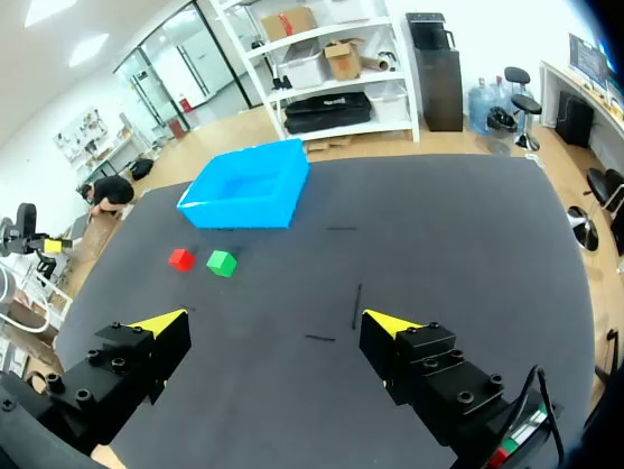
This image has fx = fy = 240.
**Given the spot at pixel 229,325 and the red cube seen at 182,259, return the one farther from the camera.**
red cube seen at 182,259

**What's the camera depth reading for the spot at pixel 304,143, in centimeters? Just the number.**
197.8

**what depth is the spot at pixel 122,143 at
I need it in centimeters. Just the number.**
318.8

**Which is farther out, the spot at pixel 366,199 or the spot at pixel 101,371?**
spot at pixel 366,199

**From the camera's point of view, is the spot at pixel 148,97 more than 700 centimeters away?**
no

**Calculate the distance from the spot at pixel 101,371 to the red cube seen at 182,259. I need it in centimeters. Just the number.**
37.6

